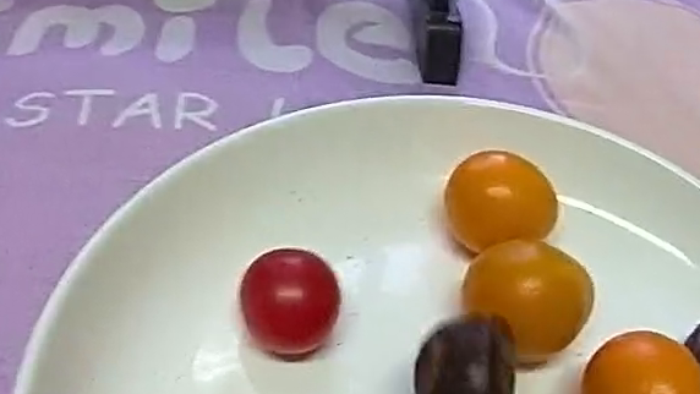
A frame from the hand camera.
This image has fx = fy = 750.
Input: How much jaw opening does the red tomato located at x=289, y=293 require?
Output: Just about 2.8 centimetres.
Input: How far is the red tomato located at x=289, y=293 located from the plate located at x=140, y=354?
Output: Around 4.7 centimetres.
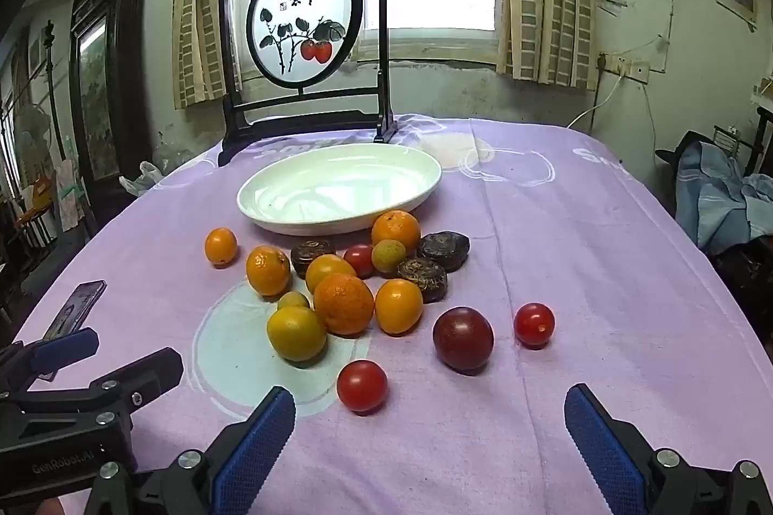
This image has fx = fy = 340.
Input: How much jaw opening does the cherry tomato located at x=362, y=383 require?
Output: Just about 2.9 centimetres.
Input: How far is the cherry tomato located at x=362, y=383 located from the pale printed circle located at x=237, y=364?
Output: Around 10.6 centimetres.
